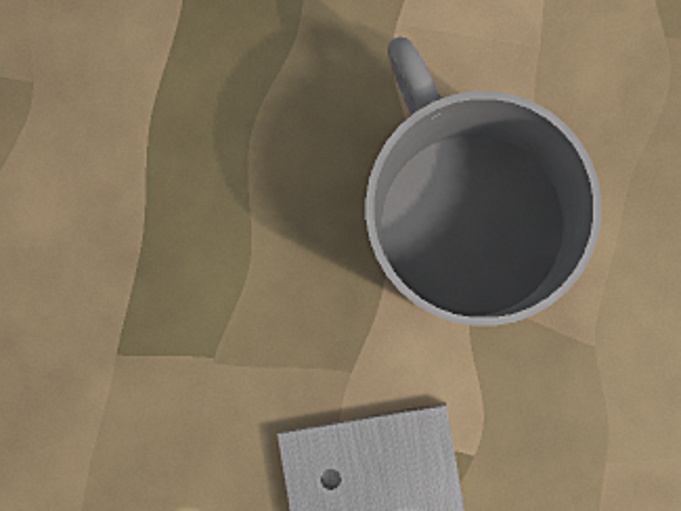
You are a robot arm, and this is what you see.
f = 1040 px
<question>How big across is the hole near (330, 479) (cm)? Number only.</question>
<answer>1</answer>
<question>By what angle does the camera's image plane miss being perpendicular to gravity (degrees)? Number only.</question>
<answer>5</answer>
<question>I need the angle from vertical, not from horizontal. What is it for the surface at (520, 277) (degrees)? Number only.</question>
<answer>90</answer>
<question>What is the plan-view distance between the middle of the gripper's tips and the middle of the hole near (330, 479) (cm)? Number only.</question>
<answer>5</answer>
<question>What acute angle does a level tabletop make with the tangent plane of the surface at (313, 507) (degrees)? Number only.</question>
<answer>0</answer>
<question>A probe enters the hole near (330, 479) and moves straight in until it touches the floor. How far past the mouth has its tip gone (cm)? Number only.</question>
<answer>1</answer>
